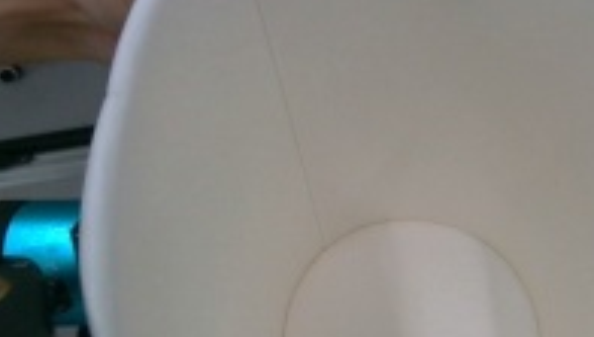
Taking depth into account, what's the distance between the spot at pixel (7, 125) and the spot at pixel (110, 28)? Reply in plain English. -> They're about 5.6 ft apart.
How far is the spot at pixel (110, 28) from me, looking through this camera? Reply in plain English. -> 1.0 ft from the camera.
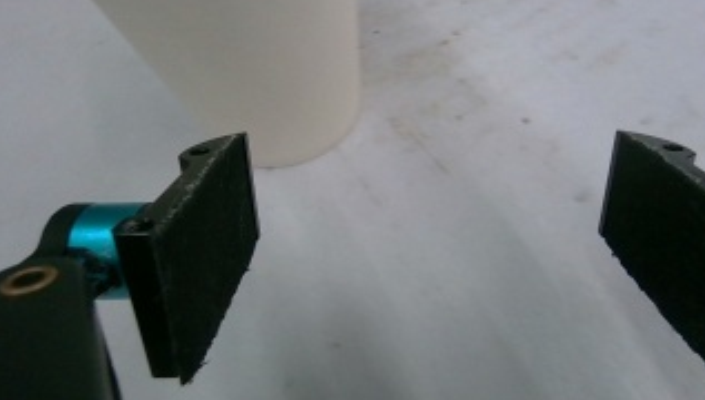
Taking depth into account, what's the distance between the spot at pixel (18, 70) and the spot at pixel (201, 345)? Reply in plain English. -> They're about 0.6 ft apart.
How far is the spot at pixel (201, 345) from me, looking through this camera? Reply in plain English. -> 0.3 ft from the camera.
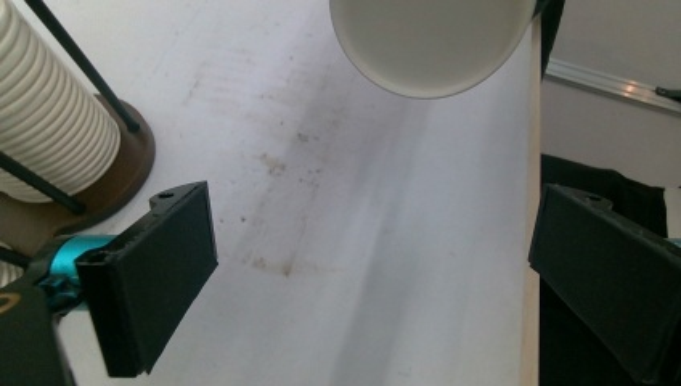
Taking depth into account, what's the distance between the spot at pixel (106, 330) and the spot at pixel (142, 45)? Reply in plain English. -> They're about 1.0 ft apart.
How far is the spot at pixel (545, 311) from me, looking through this camera? Reply in plain English. -> 1.1 ft from the camera.
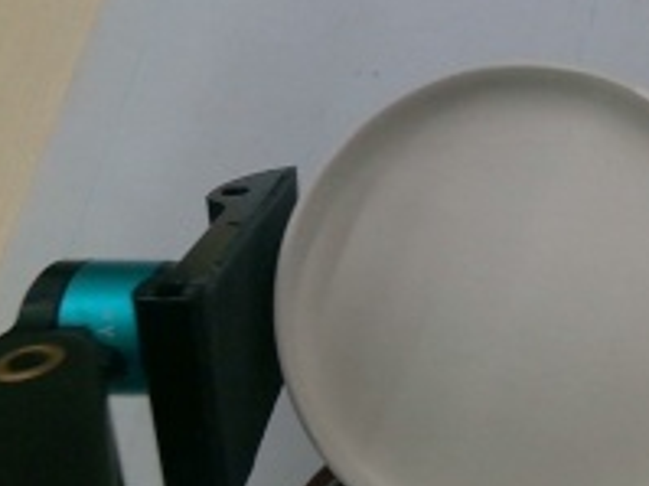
Taking depth into account, what's the distance between the spot at pixel (647, 419) and the spot at pixel (415, 327)? Reply in plain English. -> They're about 0.1 ft apart.
How far is the spot at pixel (353, 252) from me, looking through this camera? Reply in plain English. -> 0.3 ft from the camera.
